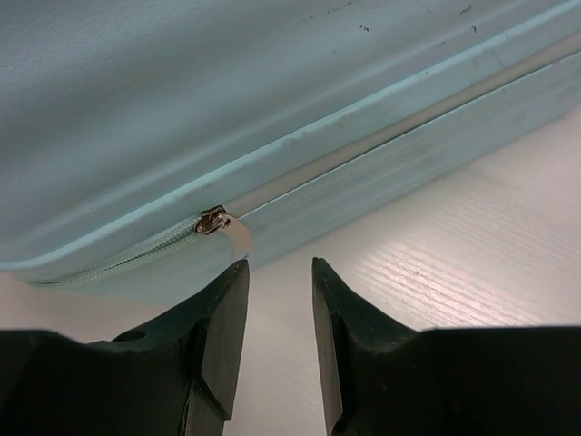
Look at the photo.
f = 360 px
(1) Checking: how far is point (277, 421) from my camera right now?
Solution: That's 23.0 cm.
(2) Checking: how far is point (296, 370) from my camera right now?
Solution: That's 24.1 cm.
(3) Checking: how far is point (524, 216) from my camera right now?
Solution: That's 26.6 cm.
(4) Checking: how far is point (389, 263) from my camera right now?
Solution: That's 26.3 cm.
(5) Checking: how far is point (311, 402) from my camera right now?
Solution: That's 23.3 cm.
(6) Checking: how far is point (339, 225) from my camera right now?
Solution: That's 27.6 cm.
